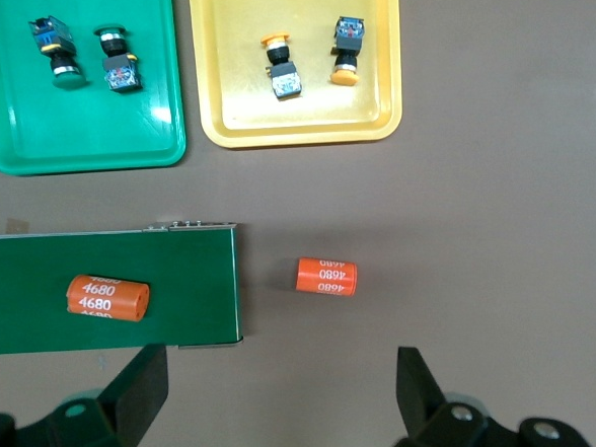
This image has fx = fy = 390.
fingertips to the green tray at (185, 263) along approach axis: 0.327 m.
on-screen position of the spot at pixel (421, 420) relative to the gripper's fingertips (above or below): Below.
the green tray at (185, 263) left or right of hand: Left.
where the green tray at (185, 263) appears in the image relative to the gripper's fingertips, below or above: Above.
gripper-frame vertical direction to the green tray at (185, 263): Down.
